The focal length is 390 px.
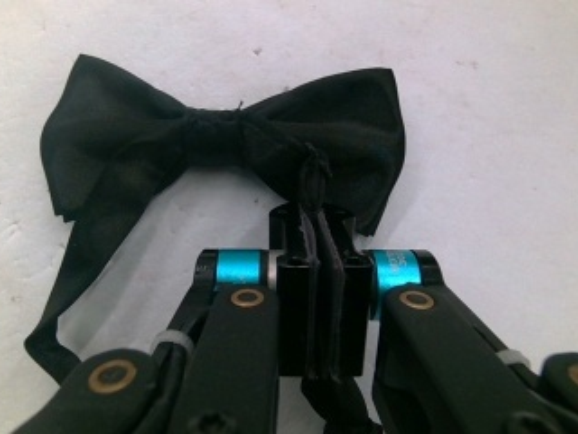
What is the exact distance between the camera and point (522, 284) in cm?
11.5

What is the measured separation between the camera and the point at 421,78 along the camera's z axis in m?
0.130

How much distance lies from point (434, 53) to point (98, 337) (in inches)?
5.36

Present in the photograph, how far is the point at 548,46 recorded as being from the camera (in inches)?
5.30

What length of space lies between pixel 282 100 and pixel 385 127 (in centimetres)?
2.5

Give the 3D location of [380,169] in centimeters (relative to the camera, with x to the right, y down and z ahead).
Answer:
(2.1, -1.1, 9.2)

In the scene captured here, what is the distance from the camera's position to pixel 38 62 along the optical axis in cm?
12.6

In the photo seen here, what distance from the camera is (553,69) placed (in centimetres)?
13.2

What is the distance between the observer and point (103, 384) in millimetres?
53

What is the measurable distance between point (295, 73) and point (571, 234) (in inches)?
3.81

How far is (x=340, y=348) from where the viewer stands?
8.0 centimetres

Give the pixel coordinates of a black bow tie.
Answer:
(221, 136)

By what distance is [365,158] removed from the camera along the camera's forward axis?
91mm

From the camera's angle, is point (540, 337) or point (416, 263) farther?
point (540, 337)

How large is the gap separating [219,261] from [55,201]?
5.6 cm

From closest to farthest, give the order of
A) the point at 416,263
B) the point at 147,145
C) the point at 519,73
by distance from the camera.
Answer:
the point at 416,263, the point at 147,145, the point at 519,73

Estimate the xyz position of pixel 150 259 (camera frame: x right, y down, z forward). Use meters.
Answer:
(-0.040, 0.012, 0.112)

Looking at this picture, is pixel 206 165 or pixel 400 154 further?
pixel 206 165
